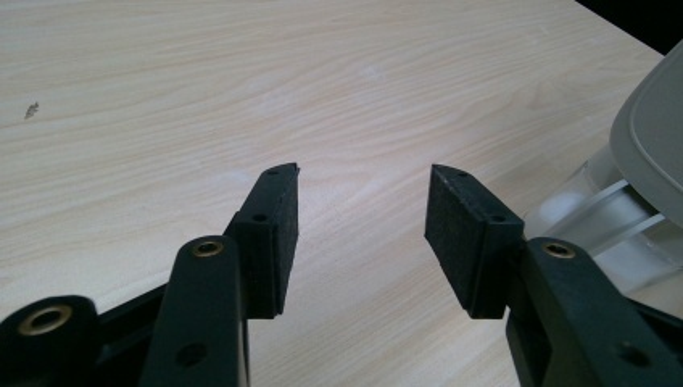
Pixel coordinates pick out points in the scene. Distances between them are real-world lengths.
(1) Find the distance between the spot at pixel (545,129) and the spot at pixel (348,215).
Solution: Roughly 22.3 cm.
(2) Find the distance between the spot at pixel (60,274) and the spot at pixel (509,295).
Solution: Roughly 20.9 cm.
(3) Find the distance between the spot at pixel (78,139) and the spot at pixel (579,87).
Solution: Roughly 47.2 cm.
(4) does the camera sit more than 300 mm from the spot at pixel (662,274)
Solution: no
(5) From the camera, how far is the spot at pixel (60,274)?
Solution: Estimated at 17.9 cm.
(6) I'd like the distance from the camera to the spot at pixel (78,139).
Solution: 22.8 cm.
